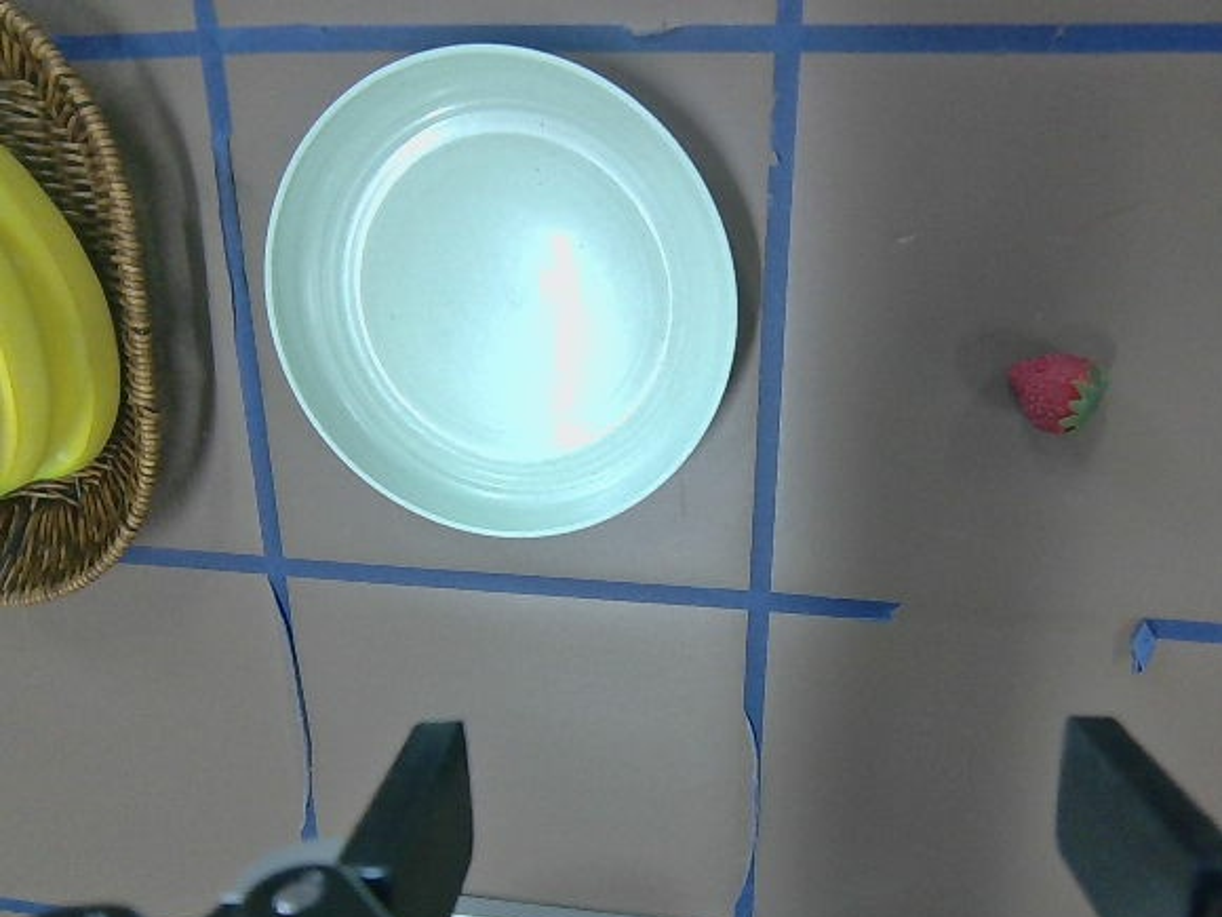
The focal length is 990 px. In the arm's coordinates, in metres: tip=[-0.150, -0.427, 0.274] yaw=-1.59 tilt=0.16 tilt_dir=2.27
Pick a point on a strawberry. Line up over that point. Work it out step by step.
Strawberry: pixel (1060, 388)
Spot straight below the gripper: (809, 394)
Offset right in the picture ≈ 0.096 m
Offset up in the picture ≈ 0.009 m
Picture right, in the arm's axes = (cos(yaw), sin(yaw)) = (cos(-1.59), sin(-1.59)) = (-0.019, -1.000)
Picture up, in the arm's axes = (-sin(yaw), cos(yaw)) = (1.000, -0.019)
Move = offset right × picture right + offset up × picture up = 0.096 × (-0.019, -1.000) + 0.009 × (1.000, -0.019) = (0.007, -0.096) m
Goal = tip + move = (-0.150, -0.427) + (0.007, -0.096) = (-0.143, -0.523) m
Length of the move = √(0.007² + (-0.096)²) = 0.096 m
Lined up to begin with (within 0.02 m)? 0.096 ≥ 0.02, so no
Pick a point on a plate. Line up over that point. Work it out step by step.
Plate: pixel (502, 275)
Spot straight below the gripper: (809, 394)
Offset right in the picture ≈ -0.127 m
Offset up in the picture ≈ 0.053 m
Picture right, in the arm's axes = (cos(yaw), sin(yaw)) = (cos(-1.59), sin(-1.59)) = (-0.019, -1.000)
Picture up, in the arm's axes = (-sin(yaw), cos(yaw)) = (1.000, -0.019)
Move = offset right × picture right + offset up × picture up = -0.127 × (-0.019, -1.000) + 0.053 × (1.000, -0.019) = (0.055, 0.126) m
Goal = tip + move = (-0.150, -0.427) + (0.055, 0.126) = (-0.095, -0.301) m
Length of the move = √(0.055² + 0.126²) = 0.137 m
Lined up to begin with (within 0.02 m)? 0.137 ≥ 0.02, so no
